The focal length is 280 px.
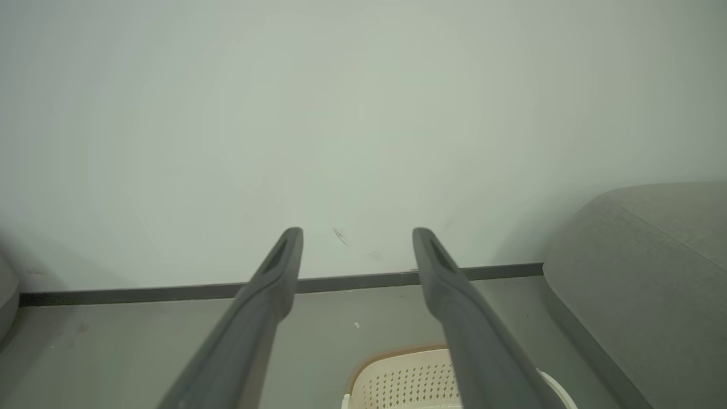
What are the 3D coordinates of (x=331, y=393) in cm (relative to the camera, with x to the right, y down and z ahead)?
(-6.1, 35.5, 49.5)

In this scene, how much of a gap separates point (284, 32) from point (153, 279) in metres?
0.640

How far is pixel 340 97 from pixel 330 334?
0.485 meters

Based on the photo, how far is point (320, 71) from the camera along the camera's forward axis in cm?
46.1

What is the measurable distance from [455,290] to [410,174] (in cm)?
50.8

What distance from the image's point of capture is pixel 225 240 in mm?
614

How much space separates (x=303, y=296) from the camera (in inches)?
26.94

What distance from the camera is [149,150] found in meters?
0.500

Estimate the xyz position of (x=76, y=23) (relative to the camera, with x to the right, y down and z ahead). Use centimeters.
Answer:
(-44.8, -27.1, 38.9)

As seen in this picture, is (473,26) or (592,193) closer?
(473,26)

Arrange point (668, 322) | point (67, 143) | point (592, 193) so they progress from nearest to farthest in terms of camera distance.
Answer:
point (668, 322) < point (67, 143) < point (592, 193)

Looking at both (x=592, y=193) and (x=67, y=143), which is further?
(x=592, y=193)

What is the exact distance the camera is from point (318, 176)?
55.7cm

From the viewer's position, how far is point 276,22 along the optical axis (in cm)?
41.9

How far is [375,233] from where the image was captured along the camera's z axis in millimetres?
641

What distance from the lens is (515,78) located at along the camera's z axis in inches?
19.31

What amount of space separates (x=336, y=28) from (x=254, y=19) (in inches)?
4.97

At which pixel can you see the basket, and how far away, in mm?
[409, 380], 444 mm
